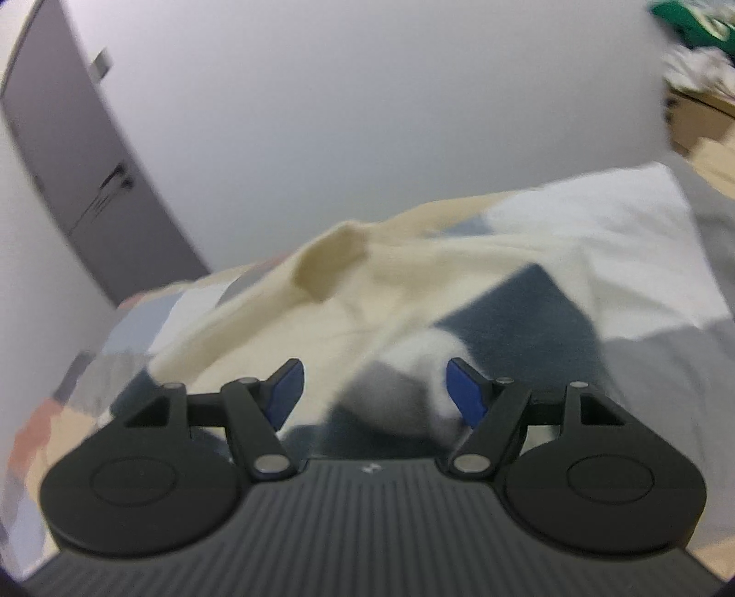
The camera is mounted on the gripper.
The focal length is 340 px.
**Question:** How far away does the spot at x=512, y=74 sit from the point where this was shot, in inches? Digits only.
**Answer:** 25.9

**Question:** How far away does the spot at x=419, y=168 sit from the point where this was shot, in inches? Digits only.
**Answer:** 33.9

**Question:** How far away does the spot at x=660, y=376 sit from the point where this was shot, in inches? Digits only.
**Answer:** 5.6

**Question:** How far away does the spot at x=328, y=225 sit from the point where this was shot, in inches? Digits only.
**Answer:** 40.0

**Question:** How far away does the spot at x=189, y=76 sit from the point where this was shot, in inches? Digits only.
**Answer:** 29.8

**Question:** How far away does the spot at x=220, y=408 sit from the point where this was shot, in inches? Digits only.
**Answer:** 3.1

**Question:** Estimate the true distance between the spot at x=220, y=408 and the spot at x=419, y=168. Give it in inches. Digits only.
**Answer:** 34.1

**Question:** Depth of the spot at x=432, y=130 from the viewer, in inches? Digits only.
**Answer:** 31.1

